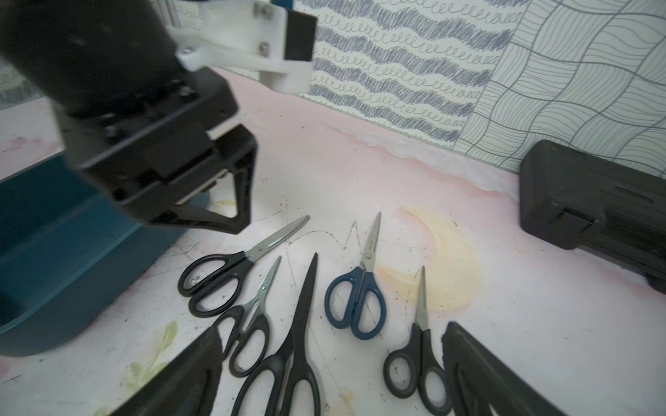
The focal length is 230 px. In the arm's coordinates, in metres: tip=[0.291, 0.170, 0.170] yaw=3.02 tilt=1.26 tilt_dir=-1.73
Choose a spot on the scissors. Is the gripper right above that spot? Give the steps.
Scissors: at (361, 276)
Where the gripper would land: (310, 400)
Offset right in the image ~ 0.053 m
Offset up in the image ~ 0.108 m
Image right, in the arm's axes = (cos(yaw), sin(yaw)) = (cos(3.02), sin(3.02)) = (-0.993, 0.121)
Image up, in the arm's axes = (-sin(yaw), cos(yaw)) = (-0.121, -0.993)
Move = offset right * image right + offset up * image up = 0.053 * (-0.993, 0.121) + 0.108 * (-0.121, -0.993) = (-0.066, -0.101) m
Target = tip + move = (0.291, 0.170) + (-0.066, -0.101) = (0.225, 0.069) m
Distance to move = sqrt((-0.066)**2 + (-0.101)**2) = 0.121 m
Lined up (within 0.02 m)? 0.121 >= 0.02, so no
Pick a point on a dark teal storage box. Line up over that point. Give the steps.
Dark teal storage box: at (75, 250)
Where the gripper would land: (310, 400)
Offset right in the image ~ -0.281 m
Offset up in the image ~ 0.123 m
Image right, in the arm's axes = (cos(yaw), sin(yaw)) = (cos(3.02), sin(3.02)) = (-0.993, 0.121)
Image up, in the arm's axes = (-sin(yaw), cos(yaw)) = (-0.121, -0.993)
Move = offset right * image right + offset up * image up = -0.281 * (-0.993, 0.121) + 0.123 * (-0.121, -0.993) = (0.264, -0.156) m
Target = tip + move = (0.291, 0.170) + (0.264, -0.156) = (0.555, 0.014) m
Distance to move = sqrt(0.264**2 + (-0.156)**2) = 0.307 m
Lined up before the move (within 0.02 m)? 0.307 >= 0.02, so no
